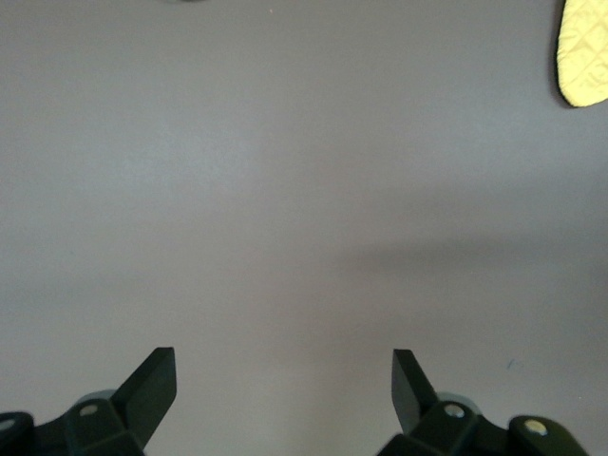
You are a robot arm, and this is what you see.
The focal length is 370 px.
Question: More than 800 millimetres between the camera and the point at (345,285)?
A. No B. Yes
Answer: A

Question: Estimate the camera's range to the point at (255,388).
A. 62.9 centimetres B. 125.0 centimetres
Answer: A

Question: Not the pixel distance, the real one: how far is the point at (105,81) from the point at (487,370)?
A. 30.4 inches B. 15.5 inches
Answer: A

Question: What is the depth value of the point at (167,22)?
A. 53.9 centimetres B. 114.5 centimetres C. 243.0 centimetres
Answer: A

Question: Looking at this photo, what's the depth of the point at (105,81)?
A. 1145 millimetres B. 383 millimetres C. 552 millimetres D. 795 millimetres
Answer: C

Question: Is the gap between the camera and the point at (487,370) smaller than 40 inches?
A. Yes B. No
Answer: A

